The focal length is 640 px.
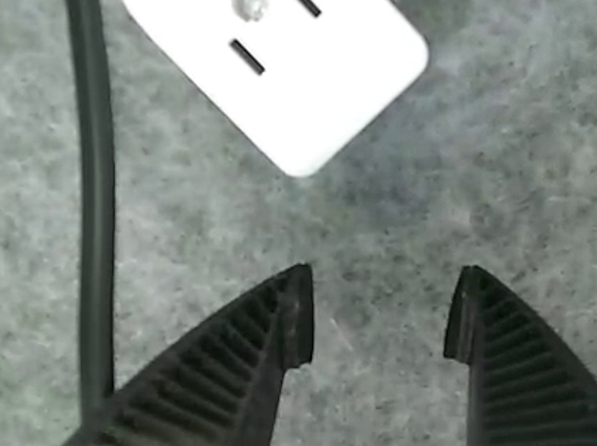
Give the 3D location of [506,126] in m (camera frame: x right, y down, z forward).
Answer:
(0.040, -0.019, 0.119)

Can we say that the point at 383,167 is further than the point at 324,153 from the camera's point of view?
Yes

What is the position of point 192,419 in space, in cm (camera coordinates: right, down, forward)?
(-1.4, 2.6, 8.7)

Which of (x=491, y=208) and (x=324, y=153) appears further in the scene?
(x=491, y=208)

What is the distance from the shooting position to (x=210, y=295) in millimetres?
133

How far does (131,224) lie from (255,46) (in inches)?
1.93

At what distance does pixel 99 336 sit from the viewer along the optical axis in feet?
0.444

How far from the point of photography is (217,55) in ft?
0.321

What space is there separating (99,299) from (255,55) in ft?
0.206

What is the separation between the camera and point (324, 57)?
96 millimetres

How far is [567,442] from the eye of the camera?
80 mm

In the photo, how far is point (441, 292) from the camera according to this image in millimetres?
131

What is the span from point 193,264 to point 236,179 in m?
0.020

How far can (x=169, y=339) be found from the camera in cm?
13.7

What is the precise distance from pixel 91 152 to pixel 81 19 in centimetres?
2.4

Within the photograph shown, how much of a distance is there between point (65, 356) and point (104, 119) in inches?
1.97

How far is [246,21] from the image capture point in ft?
0.314

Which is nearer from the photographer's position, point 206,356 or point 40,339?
point 206,356

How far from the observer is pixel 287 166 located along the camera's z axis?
0.103 meters

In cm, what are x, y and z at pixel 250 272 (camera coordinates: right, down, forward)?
(-1.0, 1.0, 13.1)
